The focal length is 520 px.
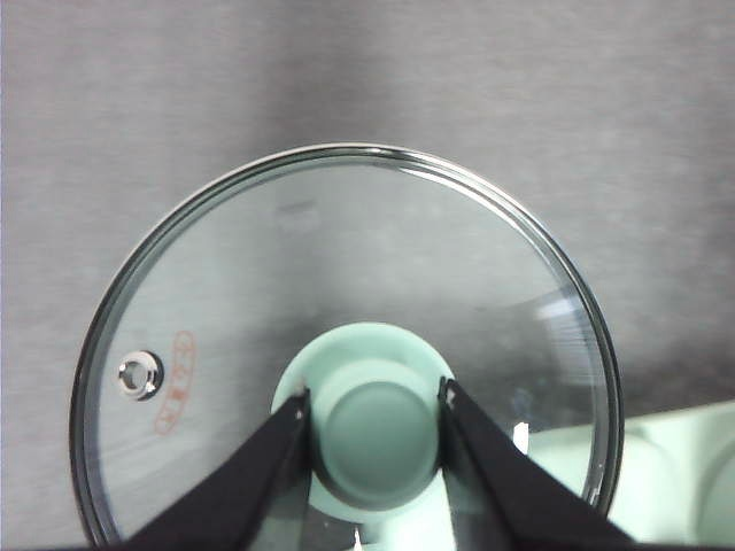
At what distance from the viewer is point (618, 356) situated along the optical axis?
0.379 meters

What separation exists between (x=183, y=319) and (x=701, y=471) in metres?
0.301

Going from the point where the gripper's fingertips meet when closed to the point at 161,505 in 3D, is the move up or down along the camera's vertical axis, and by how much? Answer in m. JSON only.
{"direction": "down", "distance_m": 0.042}

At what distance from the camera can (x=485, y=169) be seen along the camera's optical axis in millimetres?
400

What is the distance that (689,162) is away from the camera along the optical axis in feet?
1.360

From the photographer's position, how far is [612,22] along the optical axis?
43.7 centimetres

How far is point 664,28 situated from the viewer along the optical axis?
1.442ft

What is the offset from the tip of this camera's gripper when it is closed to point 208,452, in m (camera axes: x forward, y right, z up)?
(0.044, -0.054, -0.027)

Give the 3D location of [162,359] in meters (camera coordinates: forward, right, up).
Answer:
(0.167, -0.068, -0.027)

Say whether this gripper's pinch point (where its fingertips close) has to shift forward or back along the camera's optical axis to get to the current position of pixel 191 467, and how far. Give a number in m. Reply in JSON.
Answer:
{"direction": "forward", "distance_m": 0.043}

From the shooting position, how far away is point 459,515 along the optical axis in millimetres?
101

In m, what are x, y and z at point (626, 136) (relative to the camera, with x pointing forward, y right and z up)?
(0.415, 0.198, 0.111)

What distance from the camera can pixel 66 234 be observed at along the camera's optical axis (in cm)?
36.2

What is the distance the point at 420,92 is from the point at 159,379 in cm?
31.7

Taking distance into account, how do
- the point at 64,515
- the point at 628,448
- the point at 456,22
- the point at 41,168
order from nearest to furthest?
the point at 628,448 → the point at 64,515 → the point at 41,168 → the point at 456,22

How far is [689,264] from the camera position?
1.304 feet

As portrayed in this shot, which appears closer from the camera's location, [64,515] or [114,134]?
[64,515]

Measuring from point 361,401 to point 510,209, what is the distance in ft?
0.323

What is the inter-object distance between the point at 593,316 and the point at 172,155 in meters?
0.319

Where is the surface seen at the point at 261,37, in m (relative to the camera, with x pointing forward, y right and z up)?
(0.407, -0.089, 0.186)

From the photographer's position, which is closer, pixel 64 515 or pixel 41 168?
pixel 64 515

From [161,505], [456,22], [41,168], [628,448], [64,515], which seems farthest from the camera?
[456,22]

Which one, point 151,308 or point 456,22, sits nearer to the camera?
point 151,308

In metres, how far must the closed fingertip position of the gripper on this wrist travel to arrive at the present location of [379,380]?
0.022

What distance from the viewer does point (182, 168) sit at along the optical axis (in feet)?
1.246

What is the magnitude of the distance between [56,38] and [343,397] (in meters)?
0.424

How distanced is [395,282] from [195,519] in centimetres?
30.1
